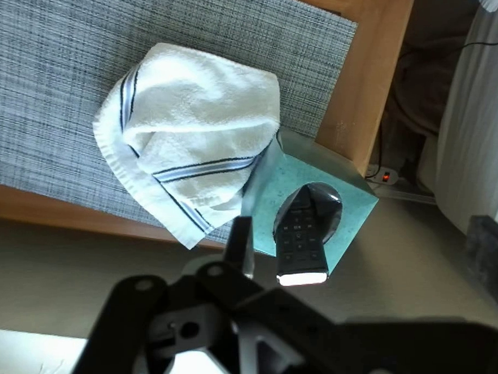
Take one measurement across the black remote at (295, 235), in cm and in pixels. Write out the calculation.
Actual size ≈ 5.3 cm
Endpoints: (275, 237), (324, 233)
Size in pixels = √((324 − 275)² + (237 − 233)²) = 49 px
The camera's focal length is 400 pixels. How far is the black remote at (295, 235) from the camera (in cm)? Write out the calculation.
Distance from the camera = focal length × actual size / size in pixels = 400 × 5.3 / 49 = 43.3 cm
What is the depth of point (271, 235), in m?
0.43
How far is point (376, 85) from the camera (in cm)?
50.8
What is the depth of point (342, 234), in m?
0.43
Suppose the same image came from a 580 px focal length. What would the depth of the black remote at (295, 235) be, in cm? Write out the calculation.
Distance from the camera = focal length × actual size / size in pixels = 580 × 5.3 / 49 = 62.7 cm
